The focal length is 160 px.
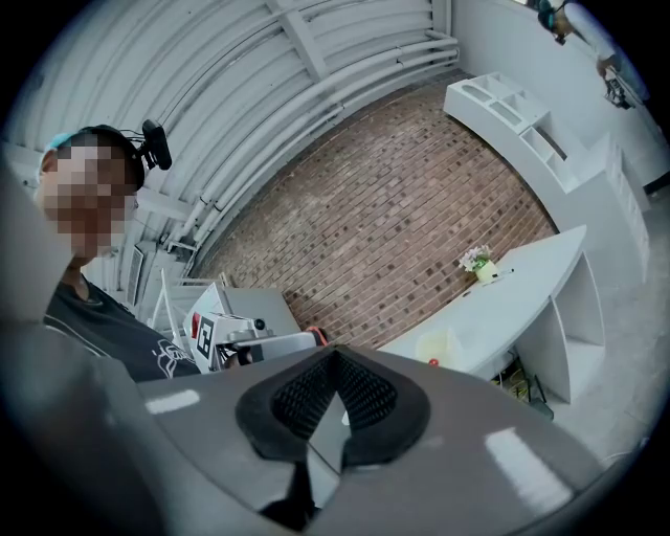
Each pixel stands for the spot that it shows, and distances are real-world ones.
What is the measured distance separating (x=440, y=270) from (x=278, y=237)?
48.89 inches

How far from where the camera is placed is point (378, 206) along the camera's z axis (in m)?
1.050

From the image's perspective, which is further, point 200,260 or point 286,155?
point 200,260

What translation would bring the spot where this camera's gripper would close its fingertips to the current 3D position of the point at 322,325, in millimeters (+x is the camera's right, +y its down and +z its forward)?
(-89, 374, 1001)

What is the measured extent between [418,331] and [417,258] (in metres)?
0.448

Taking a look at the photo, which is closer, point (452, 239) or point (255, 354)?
point (255, 354)

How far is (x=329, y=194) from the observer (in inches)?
46.42

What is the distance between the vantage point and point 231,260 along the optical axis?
1472 millimetres

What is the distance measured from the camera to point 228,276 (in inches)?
57.90

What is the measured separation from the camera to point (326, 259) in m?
1.142

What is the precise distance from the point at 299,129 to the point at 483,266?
1.739 meters

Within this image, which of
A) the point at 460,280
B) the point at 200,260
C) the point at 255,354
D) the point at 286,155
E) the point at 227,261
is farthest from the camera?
the point at 200,260

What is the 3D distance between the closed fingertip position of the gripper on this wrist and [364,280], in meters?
0.956

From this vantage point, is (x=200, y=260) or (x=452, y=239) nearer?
(x=452, y=239)

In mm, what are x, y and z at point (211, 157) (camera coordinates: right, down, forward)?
(-1228, -1078, 1139)

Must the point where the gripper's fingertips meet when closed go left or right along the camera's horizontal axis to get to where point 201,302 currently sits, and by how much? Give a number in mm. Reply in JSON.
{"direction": "left", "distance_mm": 711}

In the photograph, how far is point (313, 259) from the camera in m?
1.172

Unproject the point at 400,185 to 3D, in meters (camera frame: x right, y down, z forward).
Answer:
(0.456, -0.574, 1.010)

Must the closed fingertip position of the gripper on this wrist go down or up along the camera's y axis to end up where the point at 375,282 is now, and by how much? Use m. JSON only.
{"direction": "down", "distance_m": 0.050}

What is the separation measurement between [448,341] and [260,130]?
1.684 meters

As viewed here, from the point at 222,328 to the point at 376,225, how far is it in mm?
1035

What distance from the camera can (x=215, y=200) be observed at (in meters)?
1.323

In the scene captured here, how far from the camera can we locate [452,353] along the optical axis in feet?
1.160

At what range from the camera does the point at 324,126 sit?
4.154 feet

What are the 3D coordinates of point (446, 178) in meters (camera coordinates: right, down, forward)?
(0.784, -0.626, 0.907)

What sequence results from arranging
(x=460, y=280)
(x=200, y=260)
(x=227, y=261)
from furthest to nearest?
(x=200, y=260)
(x=227, y=261)
(x=460, y=280)

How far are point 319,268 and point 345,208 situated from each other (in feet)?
1.577
